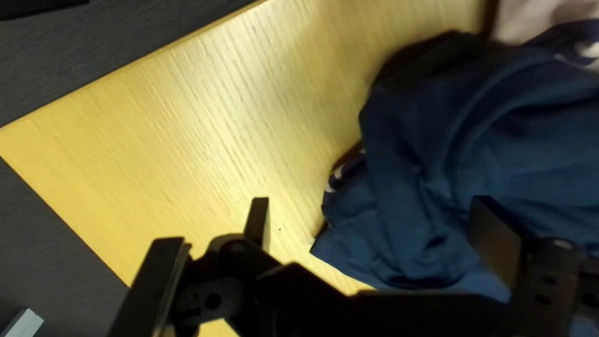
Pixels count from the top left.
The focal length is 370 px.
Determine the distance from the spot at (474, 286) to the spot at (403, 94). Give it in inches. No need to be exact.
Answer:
5 inches
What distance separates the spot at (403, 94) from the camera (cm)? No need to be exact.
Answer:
19 centimetres
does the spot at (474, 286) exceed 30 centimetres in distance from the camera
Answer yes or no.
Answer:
no
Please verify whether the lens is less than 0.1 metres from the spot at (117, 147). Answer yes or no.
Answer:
no
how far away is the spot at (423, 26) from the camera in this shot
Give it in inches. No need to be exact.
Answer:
9 inches
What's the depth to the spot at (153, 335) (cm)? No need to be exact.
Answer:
8 centimetres
